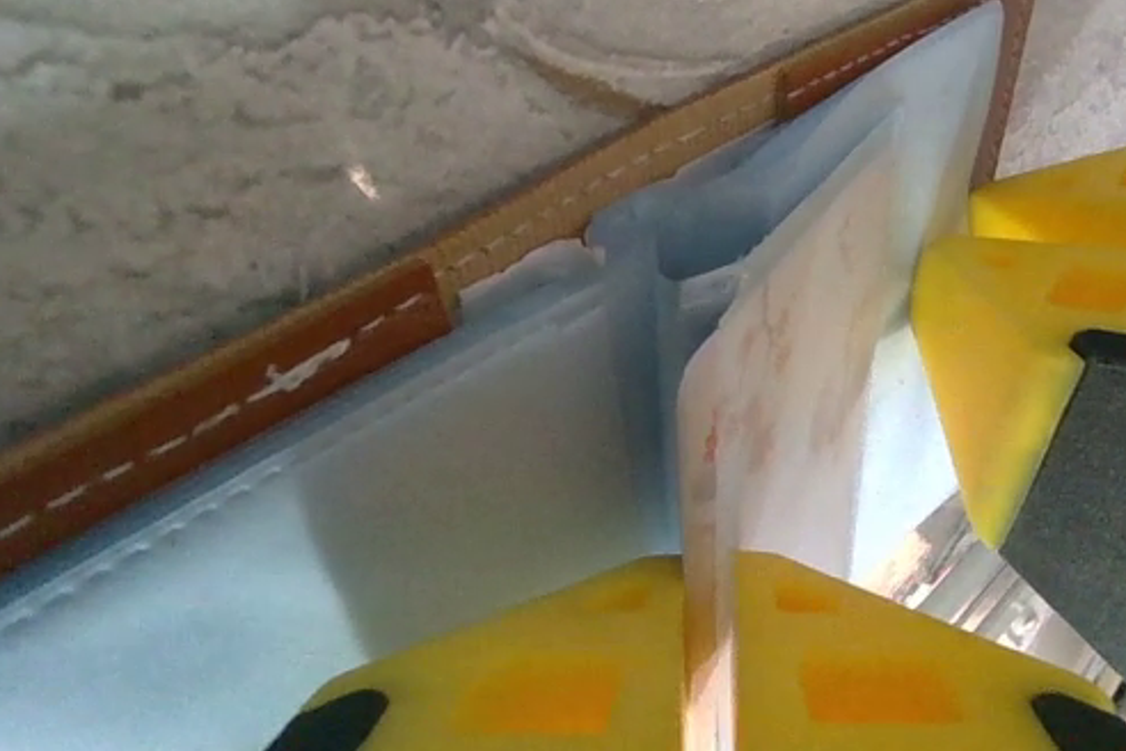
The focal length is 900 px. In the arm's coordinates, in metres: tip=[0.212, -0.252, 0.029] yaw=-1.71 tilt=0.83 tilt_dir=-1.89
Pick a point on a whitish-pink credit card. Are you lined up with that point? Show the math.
Whitish-pink credit card: pixel (788, 337)
Spot straight below the gripper: (623, 537)
Error right in the picture ≈ 0.021 m
Error up in the picture ≈ 0.019 m
Picture right, in the arm's axes = (cos(yaw), sin(yaw)) = (cos(-1.71), sin(-1.71)) = (-0.139, -0.990)
Picture up, in the arm's axes = (-sin(yaw), cos(yaw)) = (0.990, -0.139)
Move = error right × picture right + error up × picture up = 0.021 × (-0.139, -0.990) + 0.019 × (0.990, -0.139) = (0.016, -0.023) m
Goal = tip + move = (0.212, -0.252) + (0.016, -0.023) = (0.228, -0.275) m
Distance to move = √(0.016² + (-0.023)²) = 0.028 m
Lined up (within 0.02 m)? 0.028 ≥ 0.02, so no
